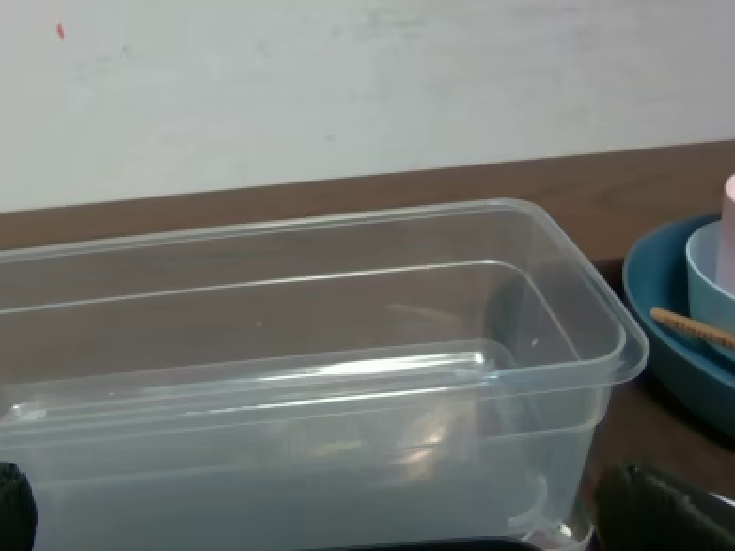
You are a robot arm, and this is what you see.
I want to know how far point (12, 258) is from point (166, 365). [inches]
4.0
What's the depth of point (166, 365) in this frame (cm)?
34.4
